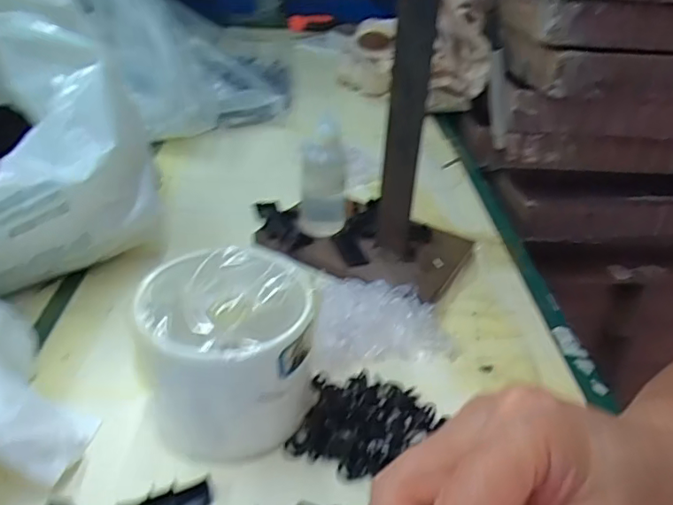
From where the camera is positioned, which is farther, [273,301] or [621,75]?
[621,75]

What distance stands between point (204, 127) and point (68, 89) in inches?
10.15

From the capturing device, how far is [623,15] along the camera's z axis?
1.862 feet

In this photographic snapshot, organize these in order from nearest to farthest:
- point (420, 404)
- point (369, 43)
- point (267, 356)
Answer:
point (267, 356)
point (420, 404)
point (369, 43)

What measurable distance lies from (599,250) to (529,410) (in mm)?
641

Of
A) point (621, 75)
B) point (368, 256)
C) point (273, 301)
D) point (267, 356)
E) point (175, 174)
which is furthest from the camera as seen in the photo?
point (621, 75)

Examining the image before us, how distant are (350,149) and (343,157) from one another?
19.0cm

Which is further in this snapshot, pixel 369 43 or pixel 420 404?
pixel 369 43

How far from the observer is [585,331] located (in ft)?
2.467

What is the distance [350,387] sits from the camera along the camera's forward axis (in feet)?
1.011

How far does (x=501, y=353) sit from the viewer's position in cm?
34.5

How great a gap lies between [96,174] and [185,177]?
195 mm

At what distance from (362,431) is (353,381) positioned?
0.035 m

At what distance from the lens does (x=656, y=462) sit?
0.552 ft

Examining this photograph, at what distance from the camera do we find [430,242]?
429mm

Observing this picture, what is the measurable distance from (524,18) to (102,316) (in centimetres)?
55.2

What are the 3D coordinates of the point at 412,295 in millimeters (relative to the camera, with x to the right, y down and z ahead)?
(52, 29, 368)

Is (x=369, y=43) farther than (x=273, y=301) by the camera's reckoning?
Yes

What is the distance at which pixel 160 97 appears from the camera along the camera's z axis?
55.3 cm

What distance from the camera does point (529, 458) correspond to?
0.155m

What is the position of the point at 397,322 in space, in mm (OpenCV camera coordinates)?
(39, 45, 347)

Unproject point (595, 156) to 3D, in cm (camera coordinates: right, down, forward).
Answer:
(32.3, -12.0, 67.4)

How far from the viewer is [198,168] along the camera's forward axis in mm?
536
